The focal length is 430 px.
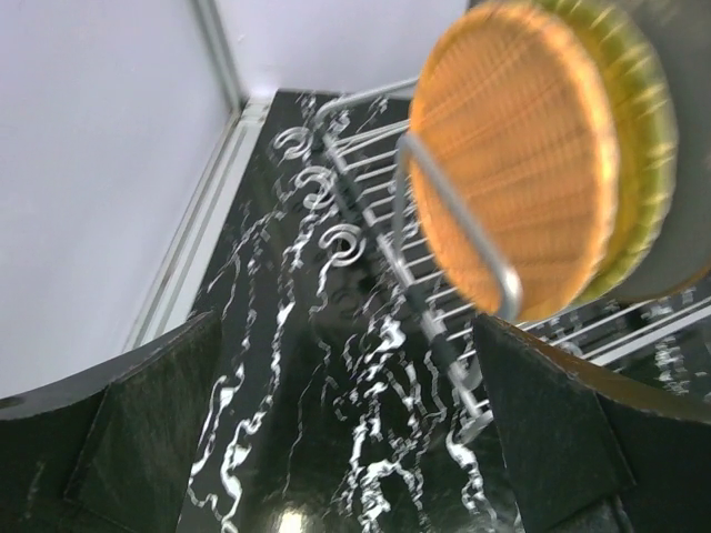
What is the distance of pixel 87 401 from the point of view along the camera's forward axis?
73 millimetres

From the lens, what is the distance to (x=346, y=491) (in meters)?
0.40

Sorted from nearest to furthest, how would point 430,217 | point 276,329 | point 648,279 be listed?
point 648,279 < point 430,217 < point 276,329

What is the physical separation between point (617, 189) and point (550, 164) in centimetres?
3.3

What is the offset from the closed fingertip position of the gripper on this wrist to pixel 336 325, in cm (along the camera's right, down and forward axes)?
(-2.2, 4.3, 34.2)

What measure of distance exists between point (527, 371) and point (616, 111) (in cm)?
13.9

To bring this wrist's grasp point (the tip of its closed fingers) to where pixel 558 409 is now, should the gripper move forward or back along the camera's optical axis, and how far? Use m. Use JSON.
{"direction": "back", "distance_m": 0.059}

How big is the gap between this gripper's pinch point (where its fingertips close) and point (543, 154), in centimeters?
13.0

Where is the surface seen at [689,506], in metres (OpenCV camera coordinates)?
(0.047, 0.033, 0.060)

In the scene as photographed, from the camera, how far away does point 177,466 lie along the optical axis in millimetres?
110

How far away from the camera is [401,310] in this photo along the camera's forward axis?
498mm

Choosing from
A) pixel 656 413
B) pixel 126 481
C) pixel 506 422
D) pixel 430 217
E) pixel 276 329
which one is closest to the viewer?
pixel 656 413

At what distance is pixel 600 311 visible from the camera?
48.8 centimetres

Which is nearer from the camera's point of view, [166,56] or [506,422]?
[506,422]

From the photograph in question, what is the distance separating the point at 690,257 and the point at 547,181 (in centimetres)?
7.0

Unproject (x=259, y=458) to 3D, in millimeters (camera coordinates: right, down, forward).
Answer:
(-95, 183, 420)

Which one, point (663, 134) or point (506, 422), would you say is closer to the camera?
point (506, 422)

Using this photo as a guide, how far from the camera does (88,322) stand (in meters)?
0.47

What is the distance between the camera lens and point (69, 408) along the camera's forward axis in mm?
69

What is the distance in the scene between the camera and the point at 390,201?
578 mm

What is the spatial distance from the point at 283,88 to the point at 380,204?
0.30 meters

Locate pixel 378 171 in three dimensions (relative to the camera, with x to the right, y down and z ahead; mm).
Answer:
(29, -138, 605)

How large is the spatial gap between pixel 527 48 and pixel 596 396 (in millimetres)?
178

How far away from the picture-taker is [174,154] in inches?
23.35

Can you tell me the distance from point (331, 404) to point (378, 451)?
0.07 meters

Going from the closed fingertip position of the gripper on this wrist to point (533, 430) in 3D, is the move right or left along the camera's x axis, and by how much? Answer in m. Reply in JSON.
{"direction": "right", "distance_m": 0.044}
